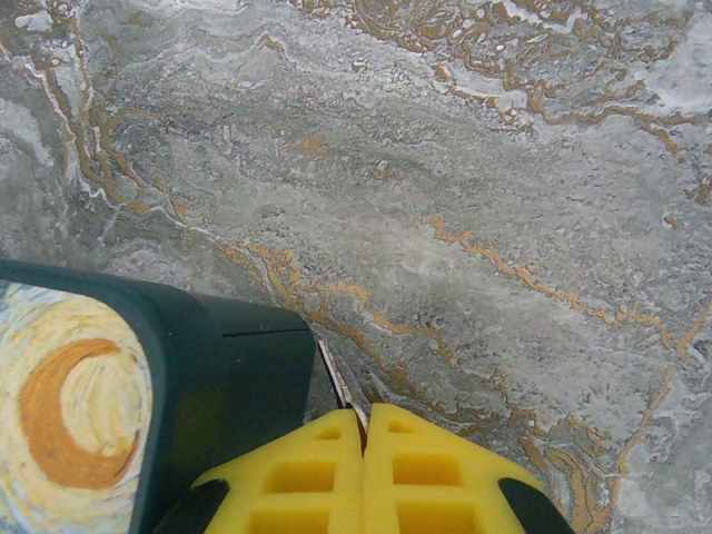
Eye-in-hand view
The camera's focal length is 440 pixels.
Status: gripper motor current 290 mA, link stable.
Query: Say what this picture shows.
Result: A gripper's fingers are closed next to a dark box-like object with a painted-style design, over a marbled stone-look surface.
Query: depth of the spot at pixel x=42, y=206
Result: 15.2 cm.
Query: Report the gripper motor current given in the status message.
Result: 290 mA
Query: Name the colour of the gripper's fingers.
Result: The gripper's fingers are yellow.
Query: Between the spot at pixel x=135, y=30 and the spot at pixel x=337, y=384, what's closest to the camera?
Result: The spot at pixel x=337, y=384.
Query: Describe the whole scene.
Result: A grey, stone-patterned surface with tan and white veins fills most of the view. At the lower left is a dark green object with rounded corners and a swirling picture of an orange crescent on a pale yellow background. Two ribbed gripper fingers meet at the bottom, with a thin, narrow item at their tips.
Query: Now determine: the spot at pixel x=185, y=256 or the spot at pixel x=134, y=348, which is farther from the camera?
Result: The spot at pixel x=185, y=256.
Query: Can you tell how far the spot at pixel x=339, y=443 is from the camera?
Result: 7.5 cm.
